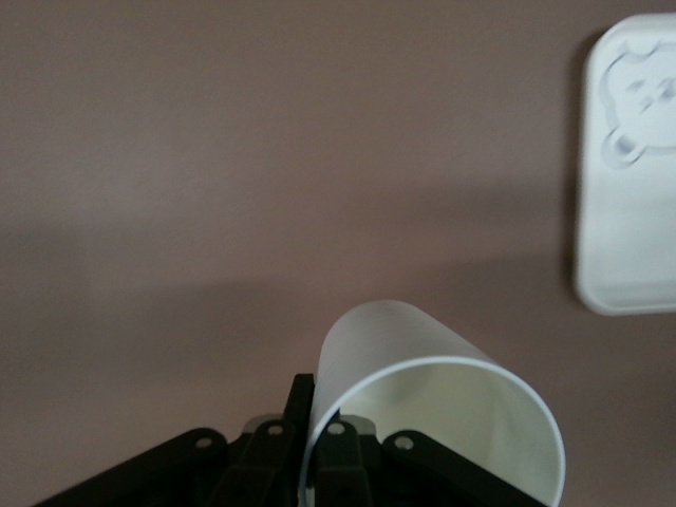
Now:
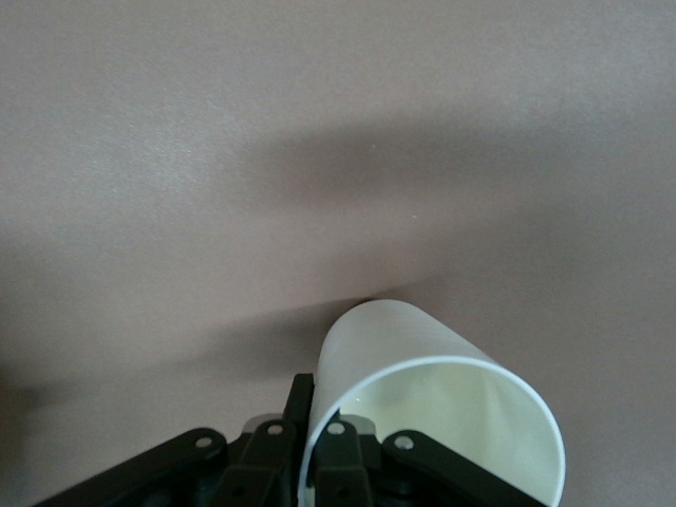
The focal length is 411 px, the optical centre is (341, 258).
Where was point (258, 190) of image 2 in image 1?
[14, 272]
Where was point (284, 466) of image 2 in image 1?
on the gripper
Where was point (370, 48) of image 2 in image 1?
[79, 205]
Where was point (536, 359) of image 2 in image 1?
[181, 391]
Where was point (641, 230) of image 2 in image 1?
[242, 322]
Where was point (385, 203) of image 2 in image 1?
[87, 288]
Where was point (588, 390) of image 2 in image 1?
[216, 416]
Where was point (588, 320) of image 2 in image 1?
[213, 372]
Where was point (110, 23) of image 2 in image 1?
out of view
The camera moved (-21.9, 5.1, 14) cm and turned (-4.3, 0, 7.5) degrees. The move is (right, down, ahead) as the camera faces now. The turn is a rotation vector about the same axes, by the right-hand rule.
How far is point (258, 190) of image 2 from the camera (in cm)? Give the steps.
In image 1: (14, 272)
Lens distortion: small
Corrected for the turn = (14, 272) rotated by (4.3, 0, -7.5) degrees = (18, 284)
Parallax in x = 18 − 258 = -240 px
Pixels from centre = 18 − 341 = -323 px
Depth = (focal length × move right − pixels from centre × move ahead) / parallax = (411 × (-21.9) − (-323) × 14) / (-240) = (-9000.9 − (-4522)) / (-240) = -4478.9 / (-240) = 18.7 cm
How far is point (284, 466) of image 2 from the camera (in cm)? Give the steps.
In image 1: it moves with the camera, so can't triangulate
Estimated depth ≈ 10.4 cm
